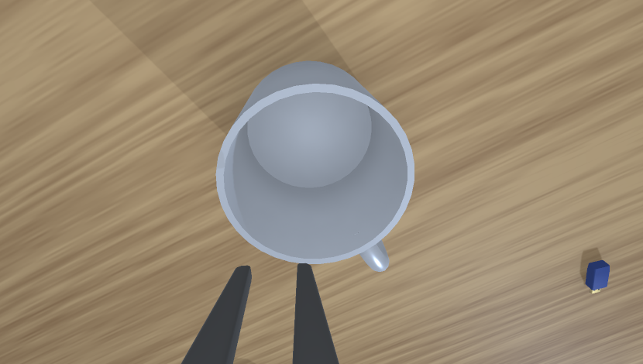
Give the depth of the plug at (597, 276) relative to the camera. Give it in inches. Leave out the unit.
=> 10.6
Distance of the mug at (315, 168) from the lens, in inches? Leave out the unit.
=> 8.5
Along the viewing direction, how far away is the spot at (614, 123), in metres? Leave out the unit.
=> 0.221
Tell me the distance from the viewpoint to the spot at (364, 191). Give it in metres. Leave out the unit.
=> 0.188
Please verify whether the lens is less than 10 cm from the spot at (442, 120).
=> No.
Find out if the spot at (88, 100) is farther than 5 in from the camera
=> Yes.
